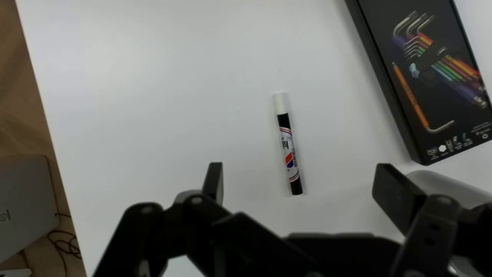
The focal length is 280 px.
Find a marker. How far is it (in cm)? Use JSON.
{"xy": [291, 164], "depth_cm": 39.3}
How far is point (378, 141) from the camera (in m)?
0.388
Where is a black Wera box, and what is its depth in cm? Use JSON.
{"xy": [412, 34], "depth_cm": 32.9}
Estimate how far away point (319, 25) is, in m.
0.369
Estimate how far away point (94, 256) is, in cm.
46.0
